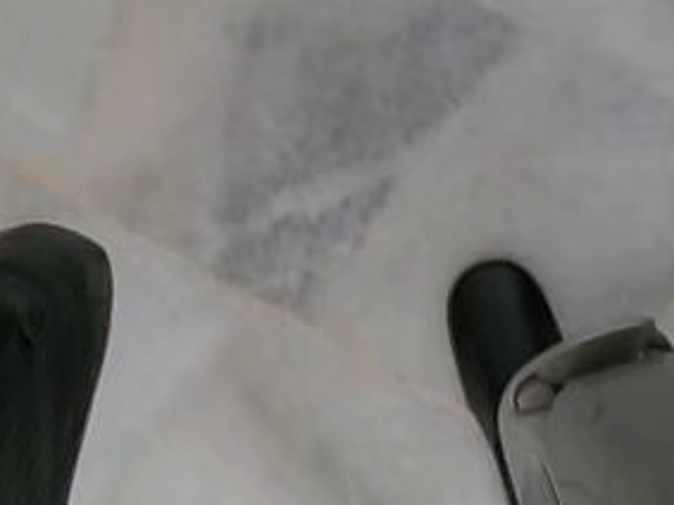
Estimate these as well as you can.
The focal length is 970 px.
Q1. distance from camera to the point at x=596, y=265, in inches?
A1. Looks like 24.2in.

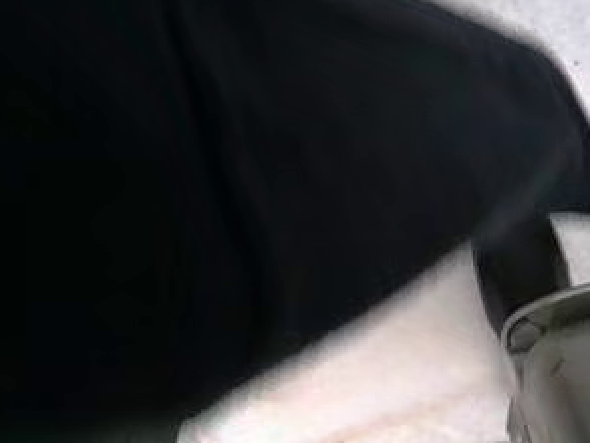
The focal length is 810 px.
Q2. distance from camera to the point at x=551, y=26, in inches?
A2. Looks like 23.2in.

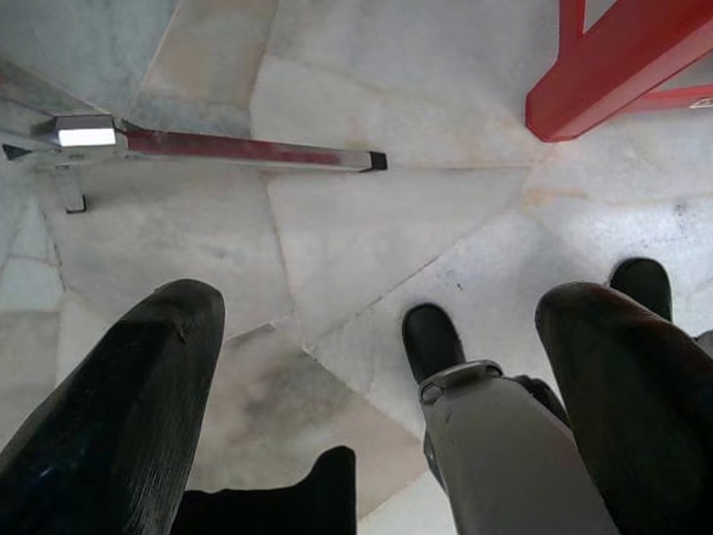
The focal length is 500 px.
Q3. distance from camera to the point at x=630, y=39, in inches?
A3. Looks like 15.6in.

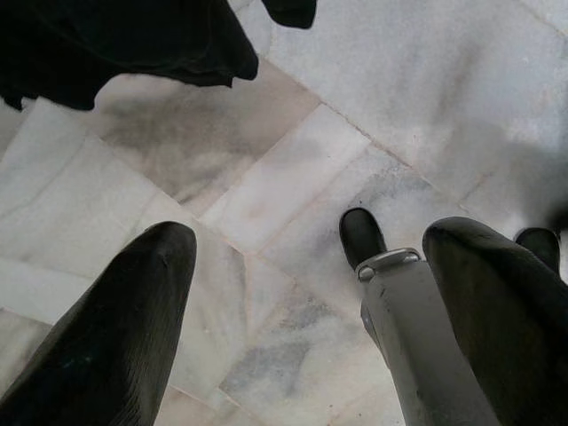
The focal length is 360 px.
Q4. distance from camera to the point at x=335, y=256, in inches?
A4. Looks like 25.4in.

